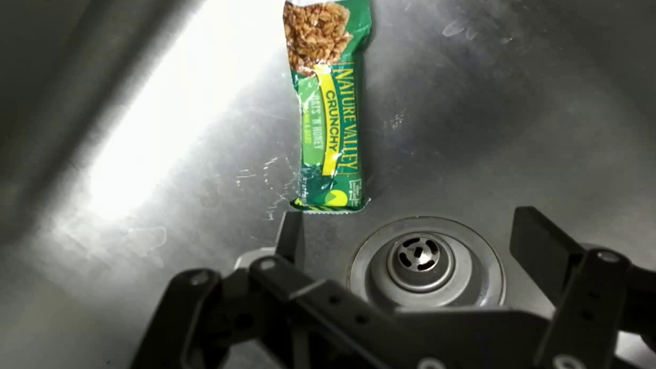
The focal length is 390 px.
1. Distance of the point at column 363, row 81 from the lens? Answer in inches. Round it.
Roughly 10 in
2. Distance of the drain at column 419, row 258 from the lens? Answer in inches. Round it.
Roughly 12 in
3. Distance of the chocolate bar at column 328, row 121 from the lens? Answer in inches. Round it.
Roughly 9 in
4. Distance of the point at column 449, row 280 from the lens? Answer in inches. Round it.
Roughly 12 in
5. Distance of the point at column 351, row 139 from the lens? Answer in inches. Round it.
Roughly 9 in
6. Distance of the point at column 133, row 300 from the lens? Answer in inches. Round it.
Roughly 12 in
